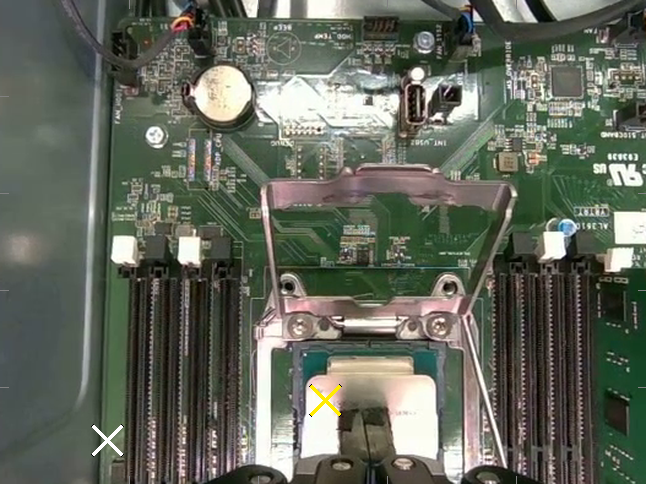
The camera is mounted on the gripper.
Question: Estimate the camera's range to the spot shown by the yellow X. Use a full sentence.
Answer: Looking through the camera, the spot shown by the yellow X is about 15.9 cm away.

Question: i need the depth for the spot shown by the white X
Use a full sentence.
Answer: From the look of it, the spot shown by the white X is 16.6 cm from the camera.

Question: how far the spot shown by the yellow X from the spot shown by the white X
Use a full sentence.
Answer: The segment joining the spot shown by the yellow X and the spot shown by the white X has a length of 7.6 cm.

